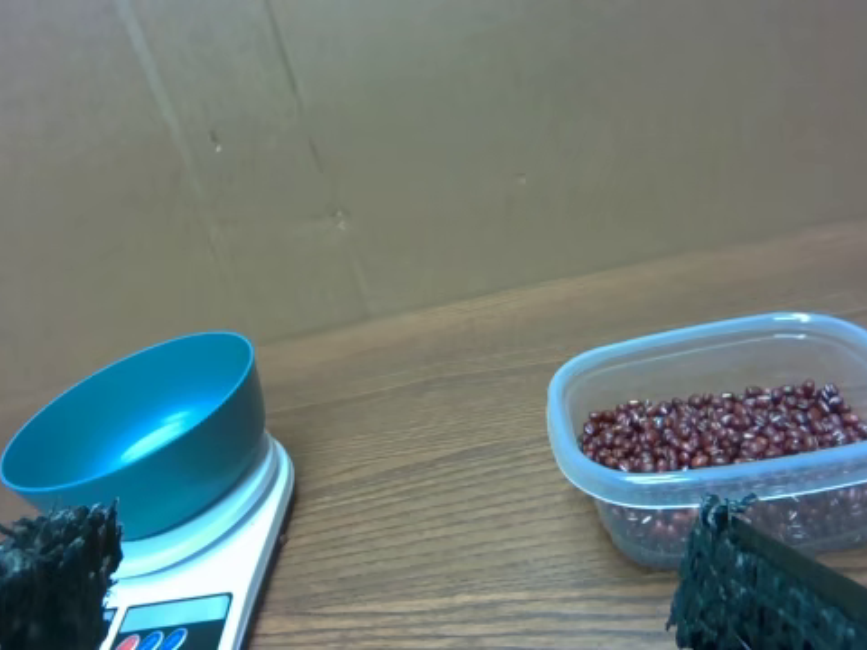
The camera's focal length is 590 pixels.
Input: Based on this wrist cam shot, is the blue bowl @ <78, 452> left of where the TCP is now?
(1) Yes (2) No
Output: (1) Yes
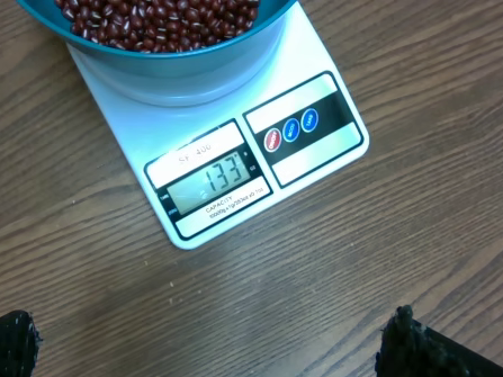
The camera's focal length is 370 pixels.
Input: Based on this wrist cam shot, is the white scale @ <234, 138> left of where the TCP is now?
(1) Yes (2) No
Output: (2) No
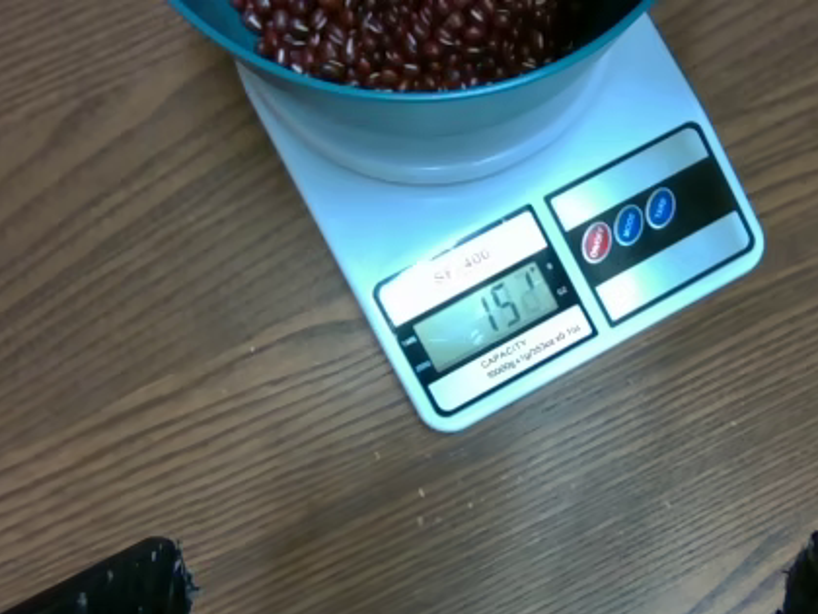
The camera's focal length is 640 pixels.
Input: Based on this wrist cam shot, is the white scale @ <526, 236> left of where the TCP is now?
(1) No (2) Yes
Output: (1) No
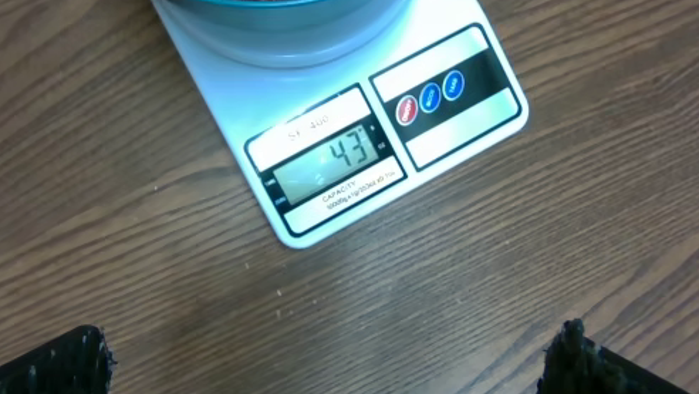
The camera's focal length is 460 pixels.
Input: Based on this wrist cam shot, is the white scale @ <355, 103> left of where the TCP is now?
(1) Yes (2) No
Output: (2) No
